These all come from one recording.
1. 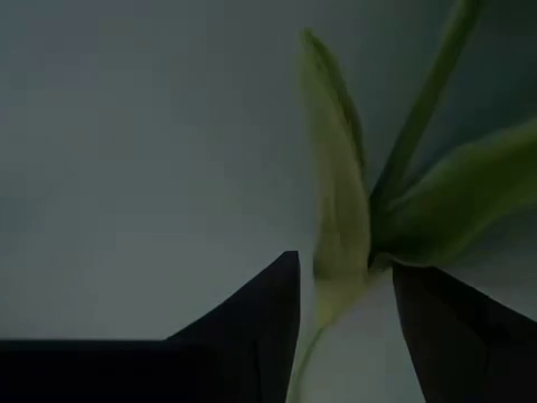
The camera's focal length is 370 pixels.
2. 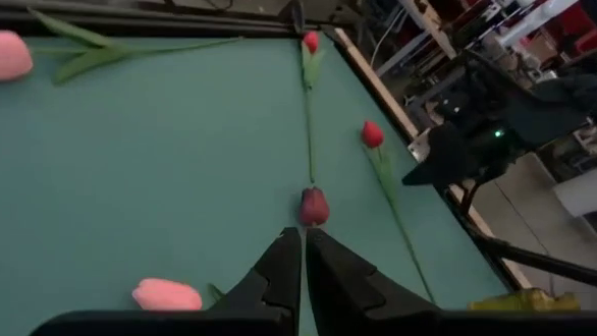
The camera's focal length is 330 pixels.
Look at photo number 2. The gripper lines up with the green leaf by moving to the left.
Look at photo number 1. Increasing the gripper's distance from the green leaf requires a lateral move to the left.
